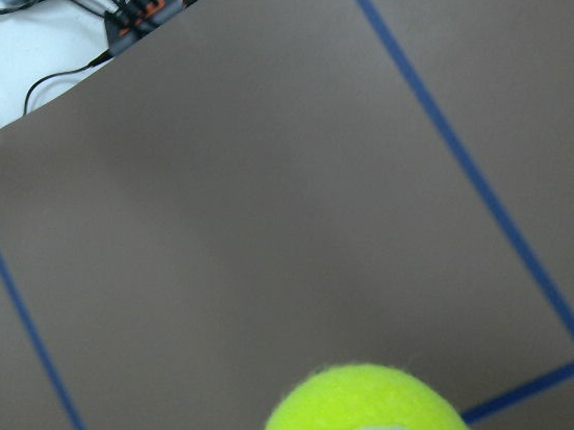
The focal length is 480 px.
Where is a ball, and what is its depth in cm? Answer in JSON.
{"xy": [366, 412], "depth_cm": 13.0}
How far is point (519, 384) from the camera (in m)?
0.33
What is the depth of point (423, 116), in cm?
35.7
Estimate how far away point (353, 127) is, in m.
0.37
